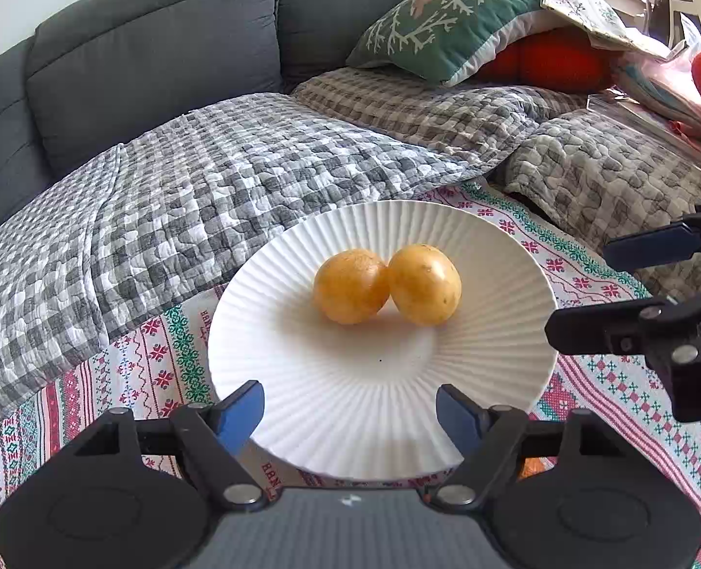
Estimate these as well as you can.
Operator: How far from the camera would you say the grey checked quilt at (x=215, y=176) is? A rough figure will do. Tell me briefly.
Robot: About 332 millimetres.
Operator: How far from the camera would you say the white ribbed plate at (x=361, y=391) is? A rough figure will do. Tell me briefly.
Robot: About 208 millimetres.
Operator: How far from the camera would you say the spot at pixel (x=630, y=433) is? A rough figure will do. Tell me briefly.
Robot: About 156 millimetres.
